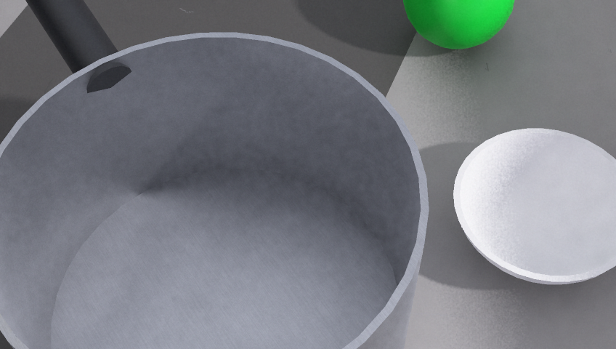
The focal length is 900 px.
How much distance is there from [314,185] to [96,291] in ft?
0.383

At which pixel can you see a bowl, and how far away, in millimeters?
[540, 205], 437 millimeters

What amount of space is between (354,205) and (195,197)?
0.261 feet

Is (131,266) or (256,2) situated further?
(256,2)

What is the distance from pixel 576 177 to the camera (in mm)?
438

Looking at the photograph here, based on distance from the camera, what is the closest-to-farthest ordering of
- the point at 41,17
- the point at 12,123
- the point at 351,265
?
the point at 41,17
the point at 351,265
the point at 12,123

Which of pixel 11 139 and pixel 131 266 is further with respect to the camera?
pixel 131 266

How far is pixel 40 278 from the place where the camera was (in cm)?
39.4

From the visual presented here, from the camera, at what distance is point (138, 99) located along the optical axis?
15.81 inches

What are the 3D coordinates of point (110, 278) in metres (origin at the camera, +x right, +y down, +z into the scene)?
(-0.092, 0.049, 0.420)

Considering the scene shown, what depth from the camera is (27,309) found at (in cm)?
37.4

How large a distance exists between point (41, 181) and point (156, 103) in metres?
0.062

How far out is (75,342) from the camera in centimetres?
40.1

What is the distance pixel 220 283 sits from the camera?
0.417 meters

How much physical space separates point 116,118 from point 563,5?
10.82 inches

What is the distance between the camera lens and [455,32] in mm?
471

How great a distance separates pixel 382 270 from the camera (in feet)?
1.372

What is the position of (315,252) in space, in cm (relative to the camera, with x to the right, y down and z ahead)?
(0.4, 3.7, 42.5)
